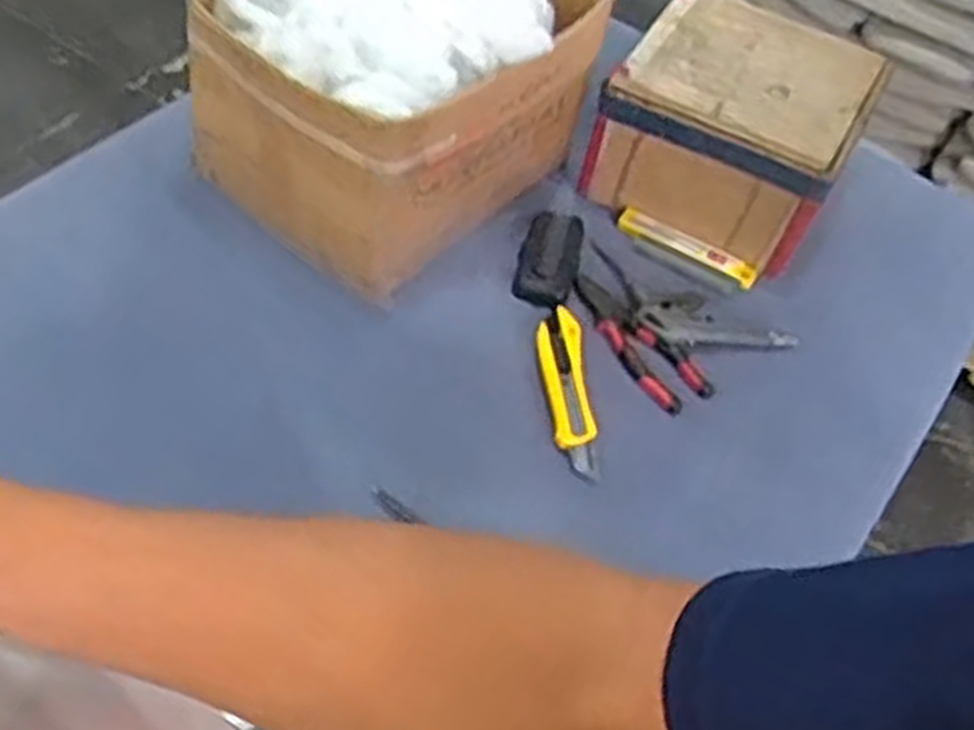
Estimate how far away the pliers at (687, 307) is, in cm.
94.4
